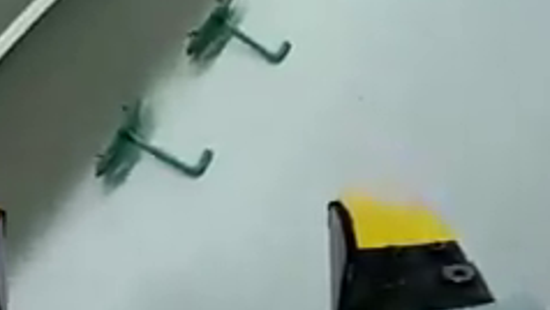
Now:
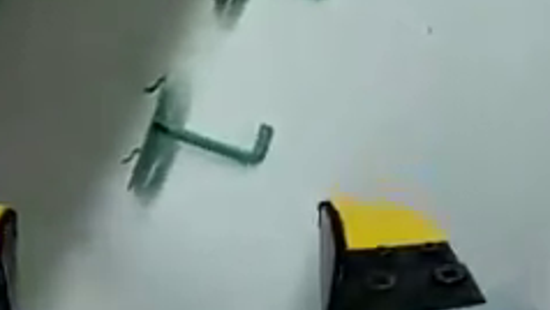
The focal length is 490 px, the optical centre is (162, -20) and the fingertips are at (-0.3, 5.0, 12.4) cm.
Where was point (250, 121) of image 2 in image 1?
[198, 145]
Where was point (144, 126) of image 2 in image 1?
[114, 132]
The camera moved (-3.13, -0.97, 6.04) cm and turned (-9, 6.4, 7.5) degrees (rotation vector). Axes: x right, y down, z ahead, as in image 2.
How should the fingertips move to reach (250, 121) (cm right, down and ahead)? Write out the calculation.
Match in image 1: (198, 145)
Lens distortion: small
Without the rotation = (198, 145) rotated by (9, -6.4, -7.5) degrees = (158, 60)
Parallax in x = 158 - 250 = -92 px
Pixels from centre = 158 - 162 = -4 px
Depth = (focal length × move right - pixels from centre × move ahead) / parallax = (490 × (-3.13) - (-4) × 6.04) / (-92) = (-1533.7 - (-24.16)) / (-92) = -1509.54 / (-92) = 16.4 cm
Right of the camera ≈ 3.1 cm
Down from the camera ≈ 4.9 cm
From the fingertips = (right, down, depth) - fingertips = (3.1, 4.9, 16.4) - (-0.3, 5.0, 12.4) = (3.4, -0.1, 4.0) cm
Would the fingertips close on that exact spot? no
